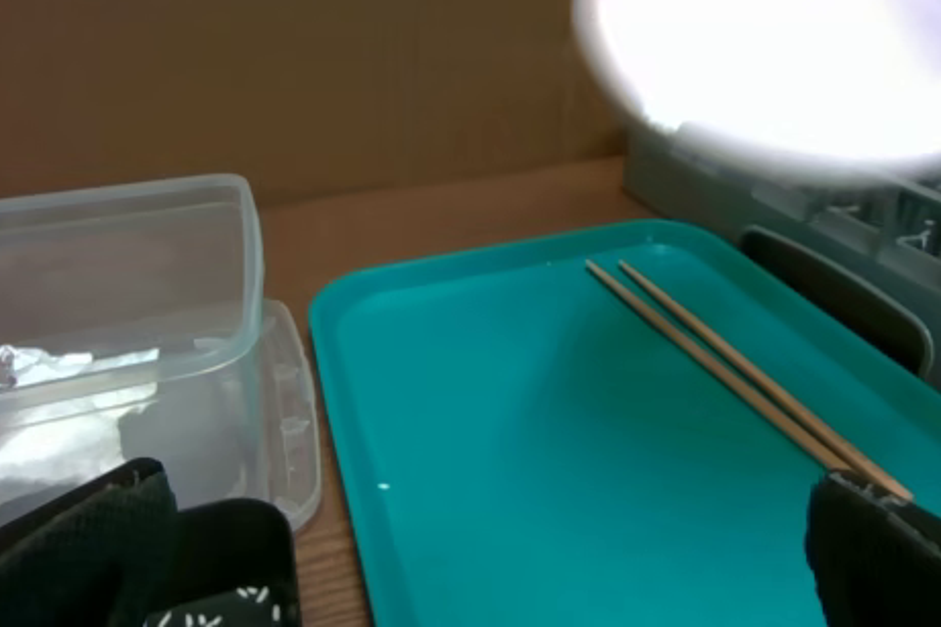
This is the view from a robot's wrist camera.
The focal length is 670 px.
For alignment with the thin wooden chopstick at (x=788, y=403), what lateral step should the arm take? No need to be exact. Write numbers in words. Right by sixteen centimetres.
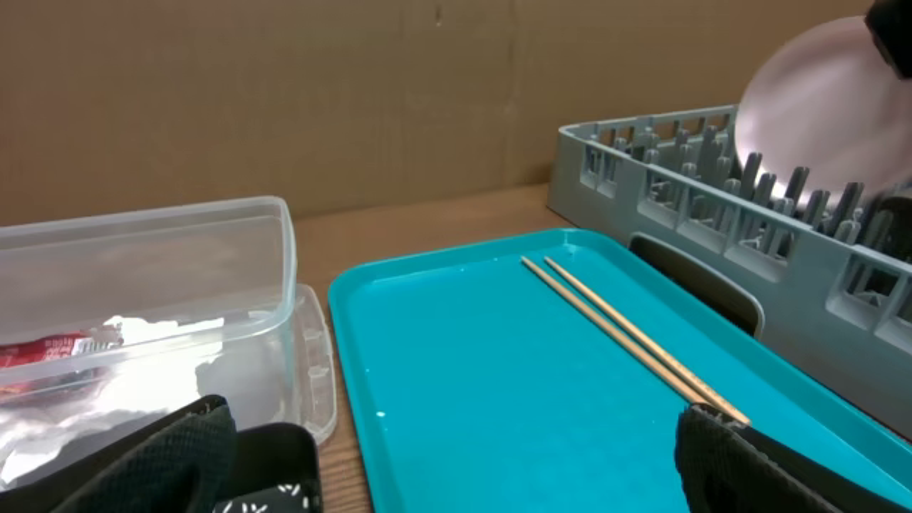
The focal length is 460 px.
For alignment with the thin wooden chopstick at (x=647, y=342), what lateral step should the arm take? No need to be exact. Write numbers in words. Right by fifteen centimetres.
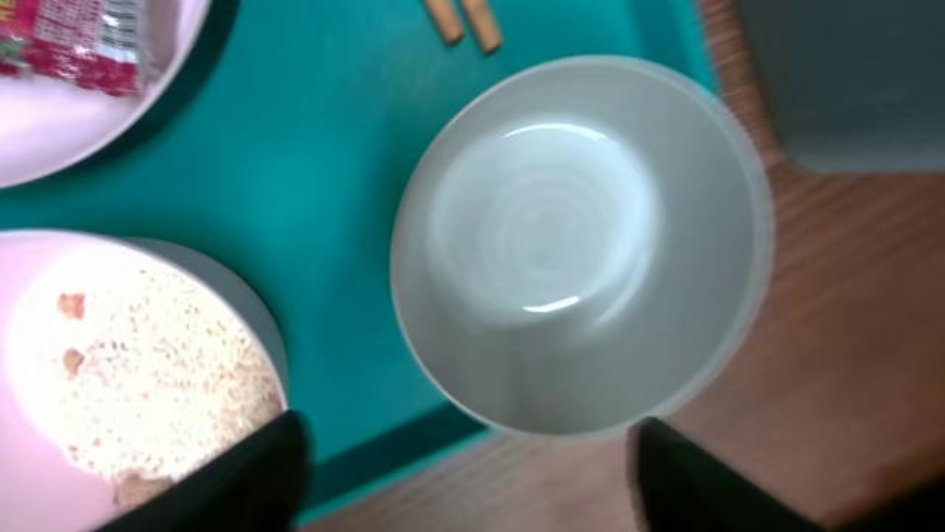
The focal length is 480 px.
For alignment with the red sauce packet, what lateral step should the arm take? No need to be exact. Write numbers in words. Left by twelve centimetres.
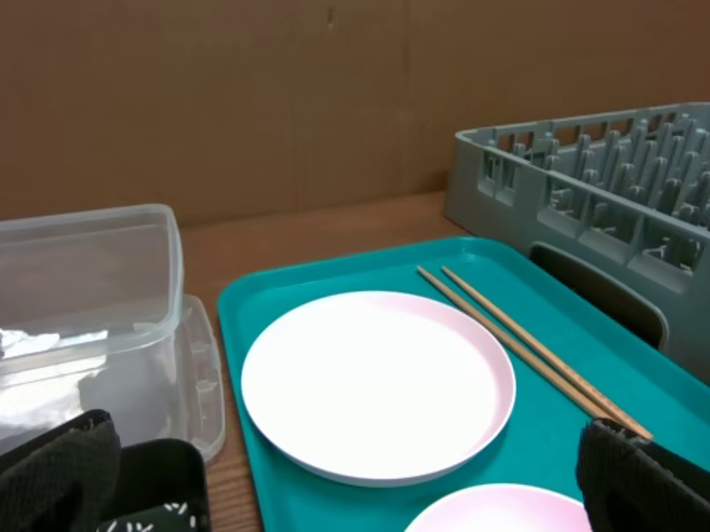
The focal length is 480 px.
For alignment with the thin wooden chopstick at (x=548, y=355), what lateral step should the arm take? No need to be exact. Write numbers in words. Right by fifteen centimetres.
